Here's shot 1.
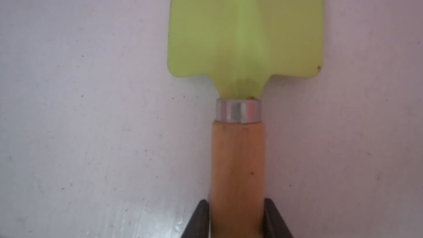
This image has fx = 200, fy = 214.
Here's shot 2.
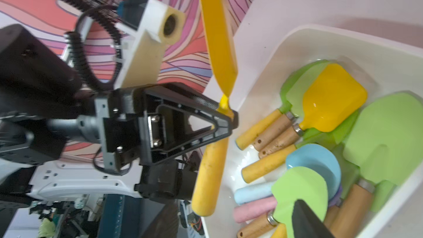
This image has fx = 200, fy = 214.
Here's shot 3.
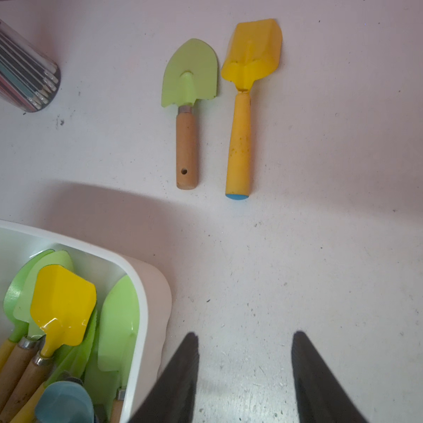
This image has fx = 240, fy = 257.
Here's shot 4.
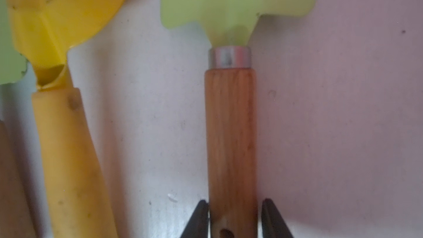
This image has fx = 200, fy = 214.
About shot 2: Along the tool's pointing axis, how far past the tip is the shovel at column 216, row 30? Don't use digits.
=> four inches
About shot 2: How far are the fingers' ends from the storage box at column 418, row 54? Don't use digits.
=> eight inches
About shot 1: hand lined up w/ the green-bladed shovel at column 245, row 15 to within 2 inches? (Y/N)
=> N
